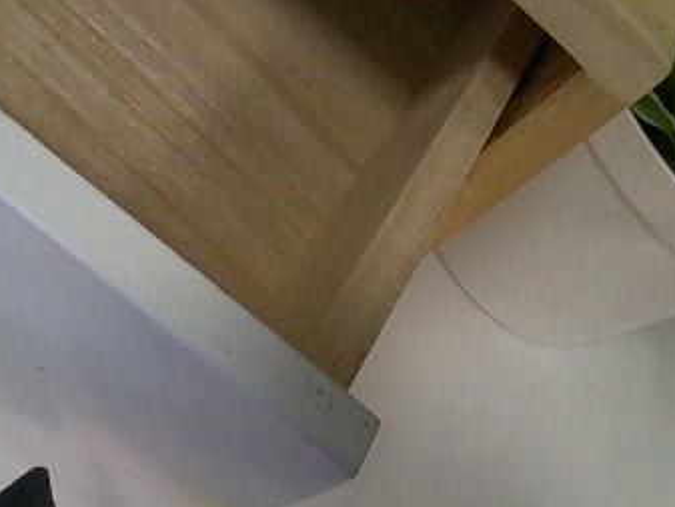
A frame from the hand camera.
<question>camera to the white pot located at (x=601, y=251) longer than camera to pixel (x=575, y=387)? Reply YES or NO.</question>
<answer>NO</answer>
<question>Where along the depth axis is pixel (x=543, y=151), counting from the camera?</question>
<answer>It's roughly 0.161 metres from the lens.</answer>
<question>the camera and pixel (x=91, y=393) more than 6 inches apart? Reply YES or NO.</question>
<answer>NO</answer>
